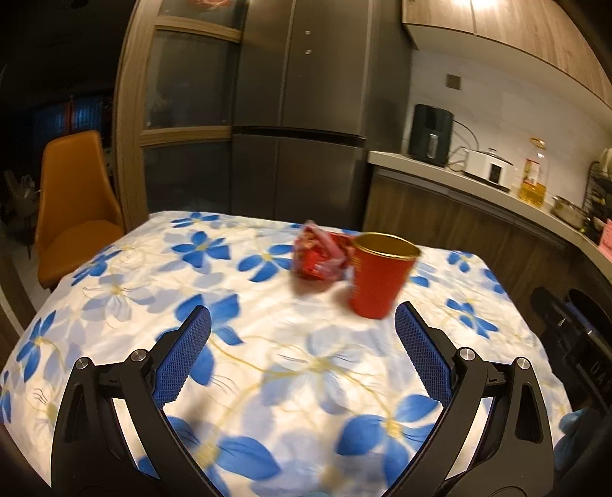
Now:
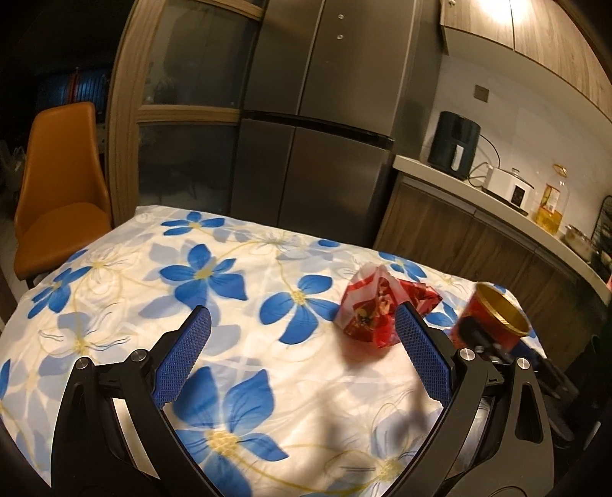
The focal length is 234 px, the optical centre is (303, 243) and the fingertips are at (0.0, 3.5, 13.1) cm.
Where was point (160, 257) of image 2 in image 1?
[171, 240]
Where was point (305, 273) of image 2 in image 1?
[273, 243]
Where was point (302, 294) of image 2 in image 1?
[270, 255]
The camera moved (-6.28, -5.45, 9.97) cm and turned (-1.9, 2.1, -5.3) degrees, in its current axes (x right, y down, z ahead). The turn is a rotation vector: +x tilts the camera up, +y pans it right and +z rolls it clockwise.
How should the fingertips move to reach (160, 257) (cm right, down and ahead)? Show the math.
Same point in image 1: (171, 240)
Lens distortion: too large to triangulate
Depth ≈ 24.1 cm
Right of the camera ≈ -17.1 cm
Down from the camera ≈ 1.7 cm
Offset = (right, down, depth) - fingertips = (-17.1, 1.7, 24.1) - (0.0, 3.5, 13.1) = (-17.1, -1.8, 11.0) cm
Would the fingertips close on that exact spot? no
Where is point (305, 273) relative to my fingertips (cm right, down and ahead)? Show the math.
Same point in image 1: (273, 243)
Lens distortion: small
Without the rotation = (273, 243) rotated by (1.9, -2.1, 5.3) degrees = (265, 232)
Shift in y = 232 - 273 = -41 px
Pixels from centre = 232 - 243 = -11 px
Depth = (focal length · move down - pixels from centre · move ahead) / shift = (234 · (-5.45) - (-11) · 9.97) / (-41) = (-1275.3 - (-109.67)) / (-41) = -1165.63 / (-41) = 28.4 cm
Right of the camera = (x - centre x) · depth / focal length = (305 - 303) · 28.4 / 234 = 0.2 cm
Down from the camera = (y - centre y) · depth / focal length = (273 - 243) · 28.4 / 234 = 3.6 cm
Offset = (right, down, depth) - fingertips = (0.2, 3.6, 28.4) - (0.0, 3.5, 13.1) = (0.2, 0.1, 15.3) cm
Would the fingertips close on that exact spot? no
